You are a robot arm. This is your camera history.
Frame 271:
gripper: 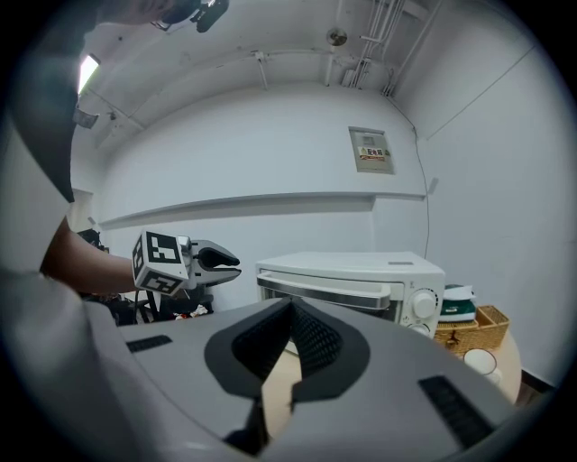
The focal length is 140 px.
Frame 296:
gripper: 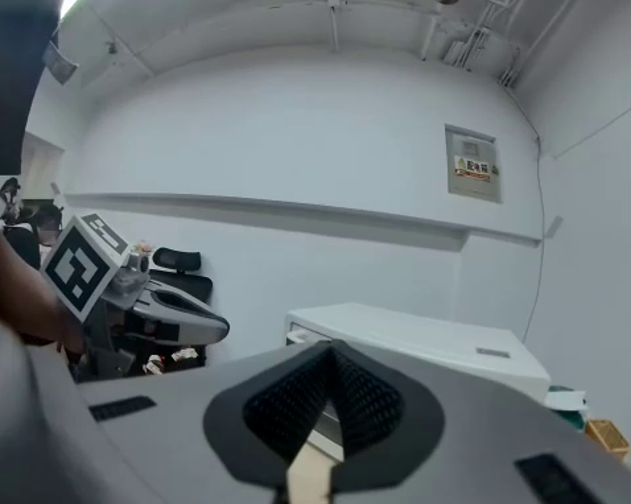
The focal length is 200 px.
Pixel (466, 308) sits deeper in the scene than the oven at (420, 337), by 782 mm.
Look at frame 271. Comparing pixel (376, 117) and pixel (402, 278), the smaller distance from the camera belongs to pixel (402, 278).
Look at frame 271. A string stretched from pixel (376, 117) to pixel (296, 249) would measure 1810 mm.
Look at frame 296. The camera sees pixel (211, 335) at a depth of 184 mm.
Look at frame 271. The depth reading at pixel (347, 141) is 1176 mm.
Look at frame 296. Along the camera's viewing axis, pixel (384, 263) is 1263 mm out.
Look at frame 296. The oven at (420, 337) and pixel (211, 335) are 302 mm apart.
